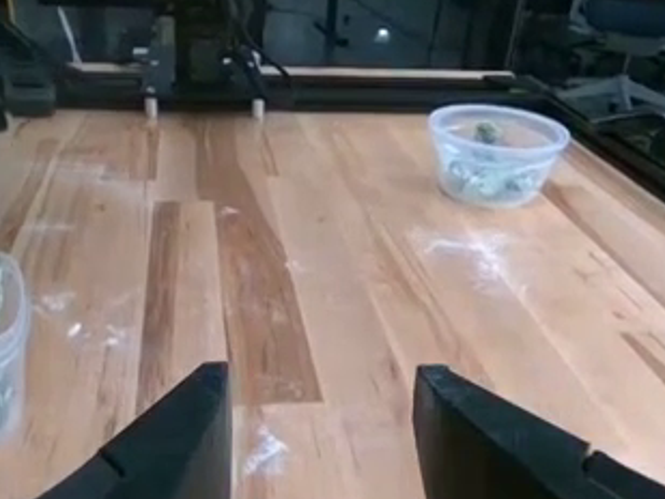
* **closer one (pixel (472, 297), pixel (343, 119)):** Pixel (472, 297)
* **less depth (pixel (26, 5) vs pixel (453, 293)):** Pixel (453, 293)
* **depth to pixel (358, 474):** 29.3cm
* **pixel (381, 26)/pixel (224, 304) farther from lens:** Pixel (381, 26)
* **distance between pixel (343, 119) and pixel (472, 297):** 34.1cm
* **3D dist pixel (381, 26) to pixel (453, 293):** 352.1cm
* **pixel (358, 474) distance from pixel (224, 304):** 14.4cm
